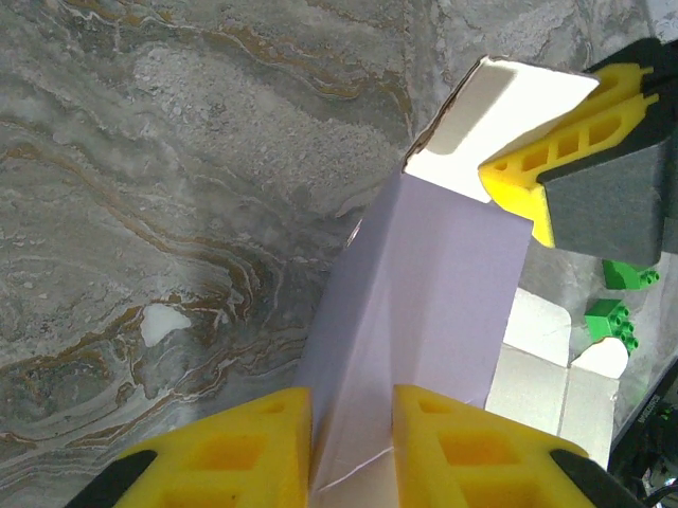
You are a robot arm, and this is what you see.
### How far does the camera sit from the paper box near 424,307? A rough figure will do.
Depth: 0.10 m.

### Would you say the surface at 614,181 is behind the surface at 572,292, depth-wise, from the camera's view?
No

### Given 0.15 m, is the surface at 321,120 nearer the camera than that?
No

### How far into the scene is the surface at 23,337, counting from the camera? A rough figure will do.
Estimated at 0.17 m.

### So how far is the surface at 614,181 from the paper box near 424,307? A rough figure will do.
That's roughly 0.08 m.

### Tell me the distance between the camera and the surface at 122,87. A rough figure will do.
0.19 m from the camera.

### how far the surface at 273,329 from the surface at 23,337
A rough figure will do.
That's roughly 0.11 m.

